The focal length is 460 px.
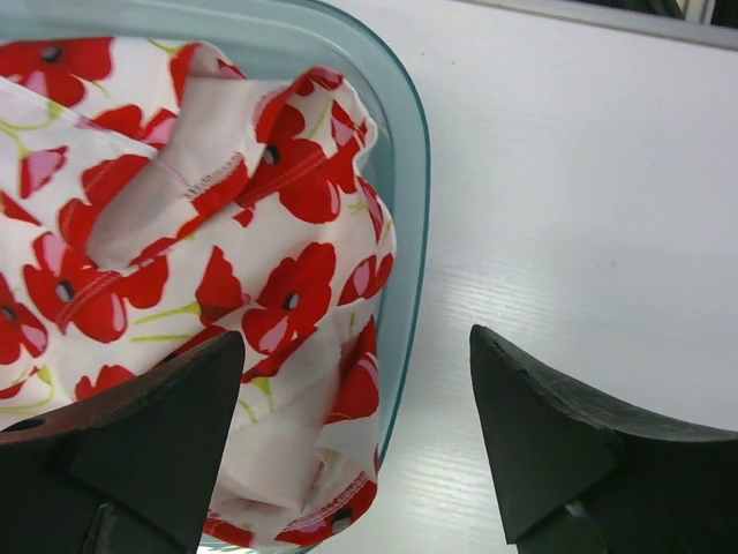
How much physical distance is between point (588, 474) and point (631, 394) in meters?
0.227

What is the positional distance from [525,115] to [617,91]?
0.054 metres

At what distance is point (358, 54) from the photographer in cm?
25.4

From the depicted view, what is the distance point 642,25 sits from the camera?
25.8 cm

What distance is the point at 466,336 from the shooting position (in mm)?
265

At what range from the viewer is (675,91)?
0.257 m

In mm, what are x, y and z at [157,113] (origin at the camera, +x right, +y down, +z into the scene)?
(-100, -78, 212)

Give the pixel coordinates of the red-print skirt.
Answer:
[231,231]

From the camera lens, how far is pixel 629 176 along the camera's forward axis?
259 millimetres

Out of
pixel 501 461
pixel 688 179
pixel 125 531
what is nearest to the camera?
pixel 125 531

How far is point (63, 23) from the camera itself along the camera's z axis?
0.264 meters

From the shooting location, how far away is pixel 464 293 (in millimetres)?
264

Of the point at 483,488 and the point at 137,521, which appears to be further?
the point at 483,488

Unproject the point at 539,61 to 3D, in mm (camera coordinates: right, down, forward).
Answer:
(97, -126, 261)

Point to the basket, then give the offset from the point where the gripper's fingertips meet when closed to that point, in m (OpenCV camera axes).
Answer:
(409, 196), offset (0.028, -0.067, 0.115)

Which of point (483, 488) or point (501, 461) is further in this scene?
point (483, 488)

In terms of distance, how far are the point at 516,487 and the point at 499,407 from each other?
19 millimetres

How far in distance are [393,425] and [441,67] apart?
0.688 ft

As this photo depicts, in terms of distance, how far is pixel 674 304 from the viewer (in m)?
0.259
